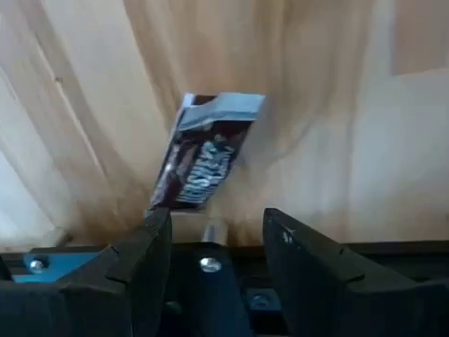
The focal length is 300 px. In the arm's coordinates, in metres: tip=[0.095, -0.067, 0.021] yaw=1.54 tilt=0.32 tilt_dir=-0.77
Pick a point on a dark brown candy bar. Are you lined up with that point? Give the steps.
Dark brown candy bar: at (205, 153)
Where the gripper would land: (231, 178)
Gap right in the image ~ -0.011 m
Gap up in the image ~ 0.014 m
Image right, in the arm's axes = (cos(yaw), sin(yaw)) = (cos(1.54), sin(1.54)) = (0.031, 1.000)
Image up, in the arm's axes = (-sin(yaw), cos(yaw)) = (-1.000, 0.031)
Move = gap right * image right + gap up * image up = -0.011 * (0.031, 1.000) + 0.014 * (-1.000, 0.031) = (-0.014, -0.011) m
Target = tip + move = (0.095, -0.067) + (-0.014, -0.011) = (0.081, -0.078) m
Length of the move = sqrt((-0.014)**2 + (-0.011)**2) = 0.018 m
Lined up (within 0.02 m)? 0.018 < 0.02, so yes
